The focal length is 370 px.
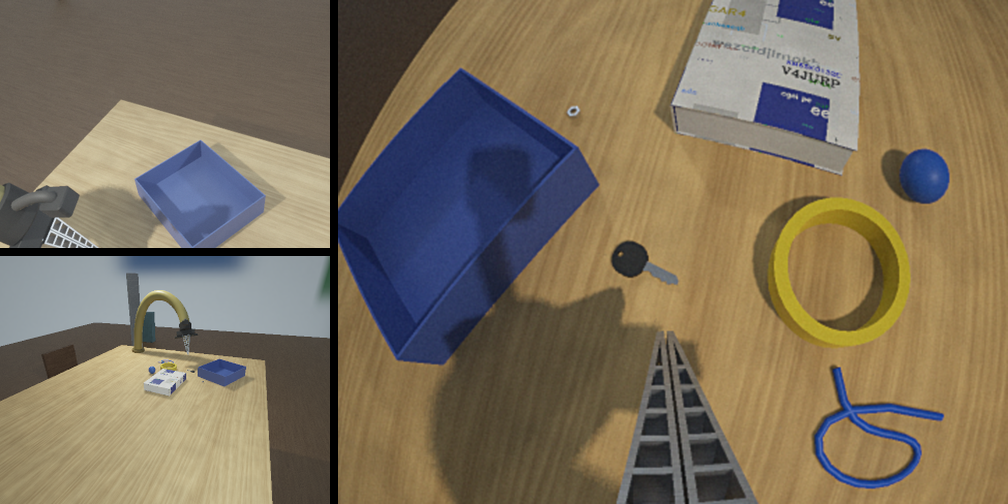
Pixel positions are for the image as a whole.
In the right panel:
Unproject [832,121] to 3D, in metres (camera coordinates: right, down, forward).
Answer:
(0.110, -0.087, 0.228)

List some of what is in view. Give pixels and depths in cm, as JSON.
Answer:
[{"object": "bin", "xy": [454, 214], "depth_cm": 27.0}, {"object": "key", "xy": [638, 262], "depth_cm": 24.4}, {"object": "ball", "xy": [924, 177], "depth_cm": 21.1}, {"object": "book", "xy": [774, 71], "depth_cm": 24.5}, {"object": "nut", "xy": [575, 114], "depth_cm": 28.4}]

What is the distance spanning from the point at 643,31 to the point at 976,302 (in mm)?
373

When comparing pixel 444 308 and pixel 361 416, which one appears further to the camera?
pixel 361 416

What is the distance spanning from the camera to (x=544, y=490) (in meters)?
0.204

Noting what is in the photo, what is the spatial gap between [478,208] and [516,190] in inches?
1.47

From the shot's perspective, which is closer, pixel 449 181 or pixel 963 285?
pixel 963 285

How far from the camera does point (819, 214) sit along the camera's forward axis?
8.78 inches

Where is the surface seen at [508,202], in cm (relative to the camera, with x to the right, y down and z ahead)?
(-12.7, -3.8, 26.7)

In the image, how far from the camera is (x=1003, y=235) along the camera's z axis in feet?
0.743

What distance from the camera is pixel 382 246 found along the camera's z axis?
268mm

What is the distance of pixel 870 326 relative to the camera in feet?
0.649

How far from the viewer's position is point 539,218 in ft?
0.759

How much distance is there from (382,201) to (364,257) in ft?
0.197

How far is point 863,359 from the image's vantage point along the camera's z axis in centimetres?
21.5

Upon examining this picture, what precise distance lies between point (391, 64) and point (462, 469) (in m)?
2.226

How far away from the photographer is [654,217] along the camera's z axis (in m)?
0.256
